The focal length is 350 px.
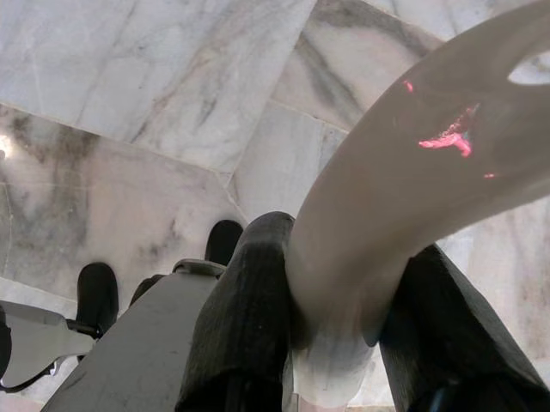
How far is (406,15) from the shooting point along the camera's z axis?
68.4 cm

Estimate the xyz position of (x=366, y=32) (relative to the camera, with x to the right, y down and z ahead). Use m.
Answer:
(0.179, -0.331, 0.687)

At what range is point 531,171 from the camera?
6.4 cm

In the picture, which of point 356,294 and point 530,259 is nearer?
point 356,294

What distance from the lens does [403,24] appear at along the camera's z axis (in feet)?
2.247

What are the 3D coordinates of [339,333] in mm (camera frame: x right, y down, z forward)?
(12, 26, 69)

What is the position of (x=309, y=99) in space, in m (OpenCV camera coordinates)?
(0.067, -0.197, 0.682)

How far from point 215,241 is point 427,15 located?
0.611 meters

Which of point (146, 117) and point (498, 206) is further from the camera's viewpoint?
point (146, 117)

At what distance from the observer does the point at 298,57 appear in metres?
0.680

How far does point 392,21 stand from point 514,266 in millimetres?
554

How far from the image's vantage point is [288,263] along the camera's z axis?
0.066 metres

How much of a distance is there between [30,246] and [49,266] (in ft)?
0.168

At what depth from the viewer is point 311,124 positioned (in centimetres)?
68.2

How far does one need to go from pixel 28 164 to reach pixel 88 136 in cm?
12.5

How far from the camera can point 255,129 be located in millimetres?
674

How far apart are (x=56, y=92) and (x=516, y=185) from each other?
779 millimetres

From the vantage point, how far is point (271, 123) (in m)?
0.677

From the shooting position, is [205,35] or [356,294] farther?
[205,35]

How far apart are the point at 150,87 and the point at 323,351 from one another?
68.5cm

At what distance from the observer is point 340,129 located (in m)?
0.686
